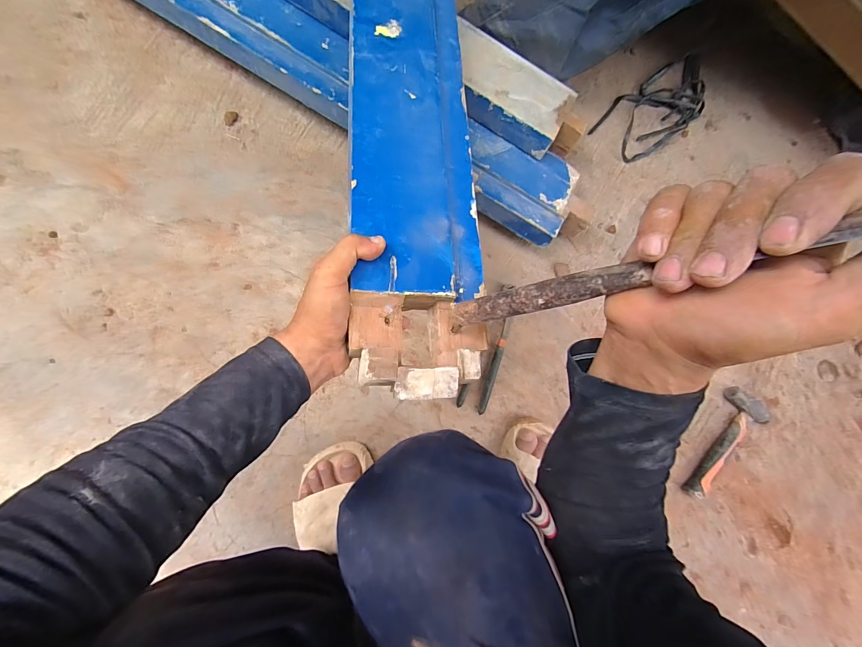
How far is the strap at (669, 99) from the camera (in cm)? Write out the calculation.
Edge pixels: (587, 135), (700, 59)
Real size across the line of sight ≈ 24.8 cm
Size in pixels = √((700 - 587)² + (135 - 59)²) = 136 px
Focal length ≈ 360 px
Distance from the camera = focal length × real size / size in pixels = 360 × 24.8 / 136 = 65.6 cm
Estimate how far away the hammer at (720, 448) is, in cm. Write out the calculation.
Edge pixels: (745, 391), (697, 497)
Real size across the line of sight ≈ 21.0 cm
Size in pixels = √((745 - 697)² + (497 - 391)²) = 116 px
Distance from the camera = focal length × real size / size in pixels = 360 × 21.0 / 116 = 65.2 cm
